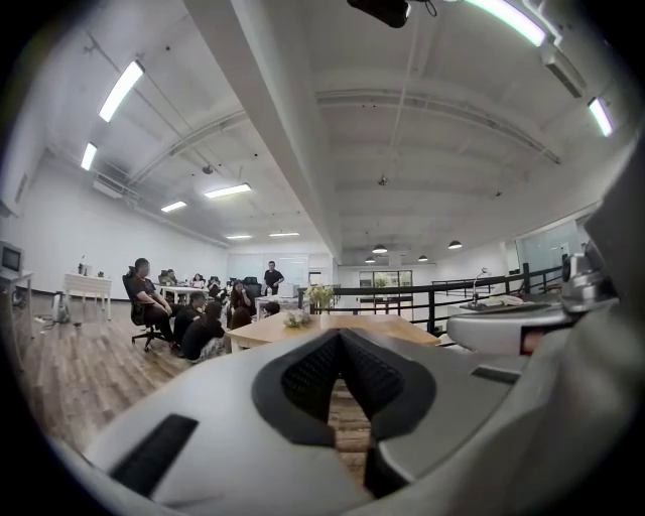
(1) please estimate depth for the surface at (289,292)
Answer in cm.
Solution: 281.3
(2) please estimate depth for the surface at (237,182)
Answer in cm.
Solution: 362.3
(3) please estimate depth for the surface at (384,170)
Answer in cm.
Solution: 330.1
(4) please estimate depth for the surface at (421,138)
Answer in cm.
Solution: 222.3
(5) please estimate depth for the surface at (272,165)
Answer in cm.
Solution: 315.2
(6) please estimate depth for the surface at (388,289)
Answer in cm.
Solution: 168.6
